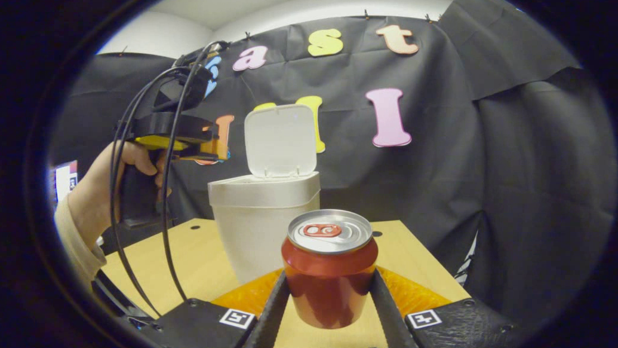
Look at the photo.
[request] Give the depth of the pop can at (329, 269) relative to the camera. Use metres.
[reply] That's 0.090 m.
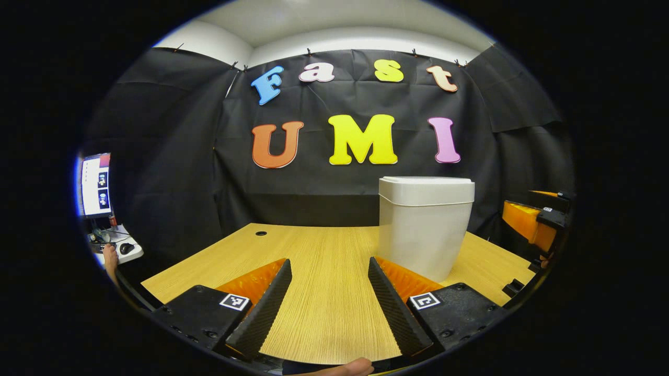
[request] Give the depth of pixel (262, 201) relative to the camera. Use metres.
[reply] That's 0.787 m.
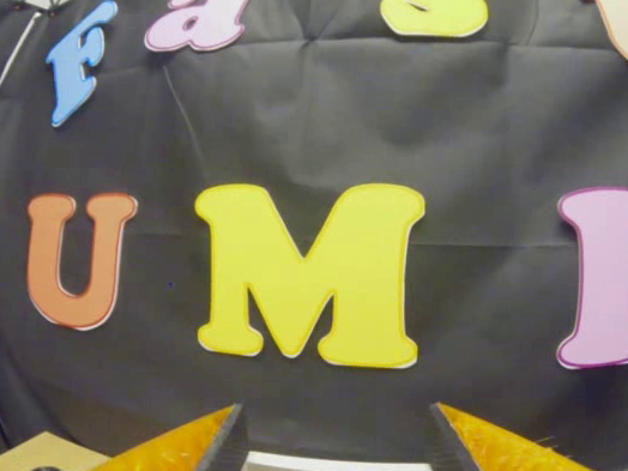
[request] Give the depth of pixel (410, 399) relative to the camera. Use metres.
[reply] That's 0.518 m.
